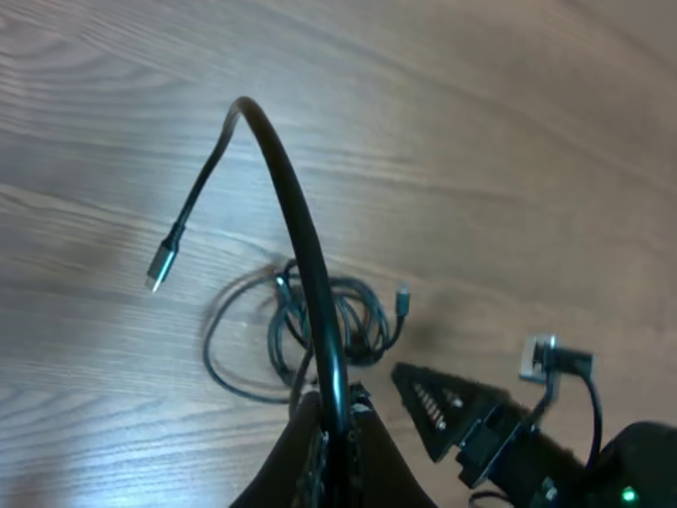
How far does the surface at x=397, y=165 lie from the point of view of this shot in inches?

19.4 inches

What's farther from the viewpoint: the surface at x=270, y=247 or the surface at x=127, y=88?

the surface at x=270, y=247

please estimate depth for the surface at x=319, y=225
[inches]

18.3 inches

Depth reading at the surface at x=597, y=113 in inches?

23.9 inches

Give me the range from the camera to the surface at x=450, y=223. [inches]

20.8 inches

